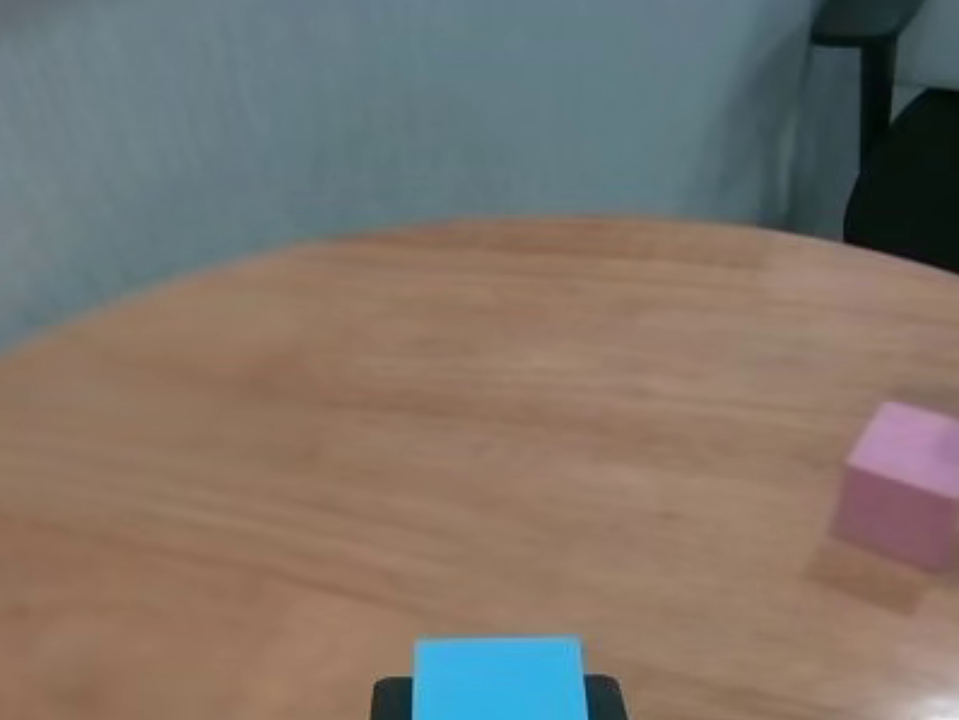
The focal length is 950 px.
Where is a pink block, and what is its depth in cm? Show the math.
Location: (912, 470)
Opposite edges: (882, 553), (934, 413)
Apparent size = √((934 − 882)² + (553 − 413)²) = 149 px
Physical size ≈ 4.2 cm
Distance from the camera = focal length × physical size / apparent size = 950 × 4.2 / 149 = 26.8 cm
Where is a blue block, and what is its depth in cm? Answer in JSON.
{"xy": [499, 704], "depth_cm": 15.9}
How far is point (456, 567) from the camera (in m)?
0.293
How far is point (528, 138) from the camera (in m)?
0.737
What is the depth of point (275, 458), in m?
0.344
